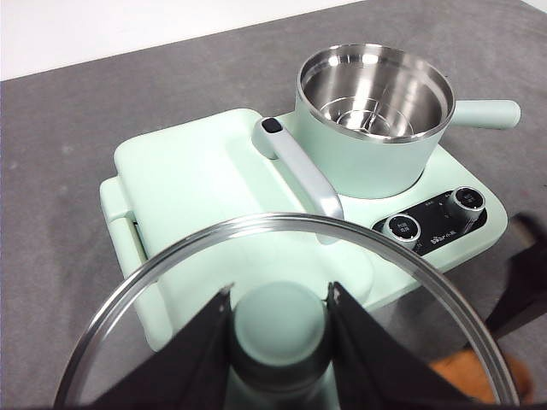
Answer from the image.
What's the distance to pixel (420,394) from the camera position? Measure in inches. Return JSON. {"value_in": 2.7}
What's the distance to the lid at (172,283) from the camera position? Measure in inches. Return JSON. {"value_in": 12.1}
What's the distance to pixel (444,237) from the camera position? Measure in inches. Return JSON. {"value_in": 14.9}
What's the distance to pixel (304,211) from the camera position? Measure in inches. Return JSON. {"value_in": 13.9}
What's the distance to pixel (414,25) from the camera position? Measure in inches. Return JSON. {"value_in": 29.9}
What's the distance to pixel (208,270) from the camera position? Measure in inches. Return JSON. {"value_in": 12.2}
